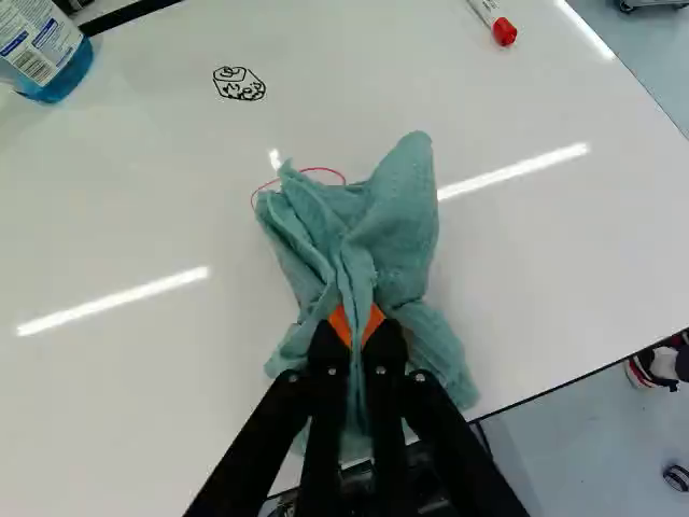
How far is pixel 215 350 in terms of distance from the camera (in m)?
0.22

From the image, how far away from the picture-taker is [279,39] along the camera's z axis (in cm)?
31.2

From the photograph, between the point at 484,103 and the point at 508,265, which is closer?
the point at 508,265

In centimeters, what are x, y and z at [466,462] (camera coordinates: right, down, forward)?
(3.9, 6.6, 8.7)

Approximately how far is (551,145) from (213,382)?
38.3 cm

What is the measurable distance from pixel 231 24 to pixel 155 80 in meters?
0.12

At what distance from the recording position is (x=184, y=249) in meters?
0.25

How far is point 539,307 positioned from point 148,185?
0.40 m

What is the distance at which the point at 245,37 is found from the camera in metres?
0.32

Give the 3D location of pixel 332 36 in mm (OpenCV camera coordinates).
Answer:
(-26, -285, 307)

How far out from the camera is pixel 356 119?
27.3cm

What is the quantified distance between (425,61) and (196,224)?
30.7 cm

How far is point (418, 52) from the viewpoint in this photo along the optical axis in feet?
0.96

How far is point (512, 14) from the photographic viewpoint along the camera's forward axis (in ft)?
0.98

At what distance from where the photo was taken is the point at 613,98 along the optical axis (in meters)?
0.26

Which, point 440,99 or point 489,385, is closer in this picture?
point 489,385

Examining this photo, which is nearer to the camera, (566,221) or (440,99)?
(566,221)

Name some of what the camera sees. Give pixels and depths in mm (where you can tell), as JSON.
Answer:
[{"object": "green towel", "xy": [393, 221]}, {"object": "small black drawing", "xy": [239, 82], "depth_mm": 298}, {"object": "red-capped marker", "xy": [503, 28], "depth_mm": 274}]
